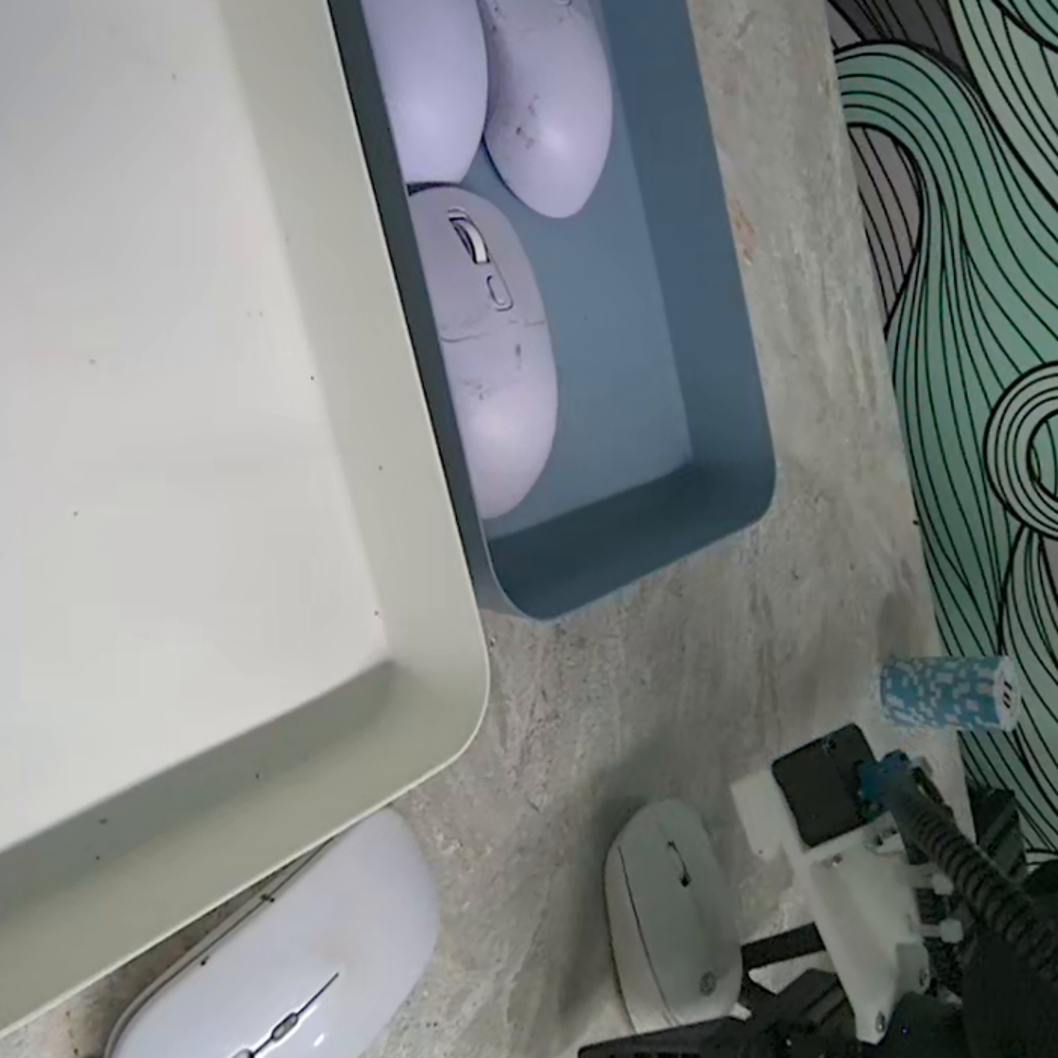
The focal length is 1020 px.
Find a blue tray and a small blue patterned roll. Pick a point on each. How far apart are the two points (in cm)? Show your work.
Blue tray: pixel (655, 479), depth ~ 46.3 cm
Small blue patterned roll: pixel (938, 693), depth ~ 58.8 cm
Difference across the image ~ 20.5 cm
Depth difference = 58.8 - 46.3 = 12.5 cm
Straight-line distance = sqrt(difference across the image**2 + depth difference**2) = sqrt(20.5**2 + 12.5**2) = 24.0 cm
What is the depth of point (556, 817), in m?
0.401
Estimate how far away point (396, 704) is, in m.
0.336
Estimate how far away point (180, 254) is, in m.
0.303
